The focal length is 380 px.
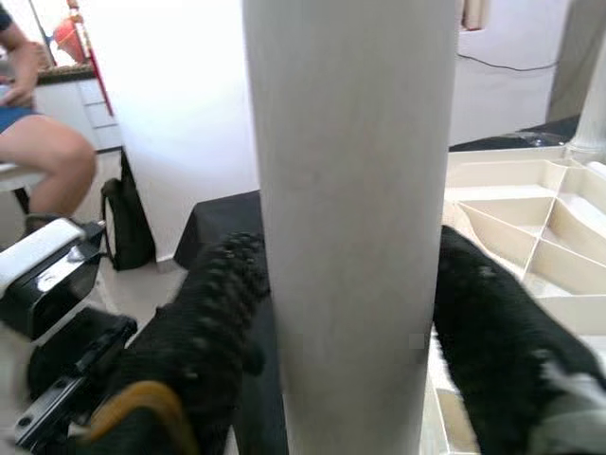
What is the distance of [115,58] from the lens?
1.029 metres

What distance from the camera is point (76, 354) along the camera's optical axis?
186 millimetres

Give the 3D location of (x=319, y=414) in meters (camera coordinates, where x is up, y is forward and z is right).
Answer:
(-0.041, 0.080, 0.004)

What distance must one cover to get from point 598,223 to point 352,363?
40.2cm

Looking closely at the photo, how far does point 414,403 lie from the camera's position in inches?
3.14

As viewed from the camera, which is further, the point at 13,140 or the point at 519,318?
the point at 13,140

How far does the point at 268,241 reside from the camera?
0.228 feet

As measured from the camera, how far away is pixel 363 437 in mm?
80

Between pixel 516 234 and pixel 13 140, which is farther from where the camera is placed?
pixel 13 140

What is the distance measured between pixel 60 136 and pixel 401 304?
1.054m

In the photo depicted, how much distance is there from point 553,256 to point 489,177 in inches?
7.13

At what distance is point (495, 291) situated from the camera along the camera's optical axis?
0.070 m

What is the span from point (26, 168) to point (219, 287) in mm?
1045

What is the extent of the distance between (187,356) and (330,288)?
26 millimetres

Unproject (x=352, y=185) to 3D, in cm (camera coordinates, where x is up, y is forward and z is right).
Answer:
(0.6, 5.8, 0.8)

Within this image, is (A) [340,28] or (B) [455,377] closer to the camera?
(A) [340,28]

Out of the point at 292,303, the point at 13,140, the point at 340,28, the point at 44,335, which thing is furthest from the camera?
the point at 13,140

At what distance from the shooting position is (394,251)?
6.2 centimetres

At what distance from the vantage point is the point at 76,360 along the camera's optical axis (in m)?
0.183

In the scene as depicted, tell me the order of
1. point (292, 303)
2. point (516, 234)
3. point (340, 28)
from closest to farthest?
point (340, 28), point (292, 303), point (516, 234)

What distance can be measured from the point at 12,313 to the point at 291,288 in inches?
5.83

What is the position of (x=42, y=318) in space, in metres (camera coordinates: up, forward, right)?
(-0.042, 0.164, -0.113)

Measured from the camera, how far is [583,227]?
34.0 cm
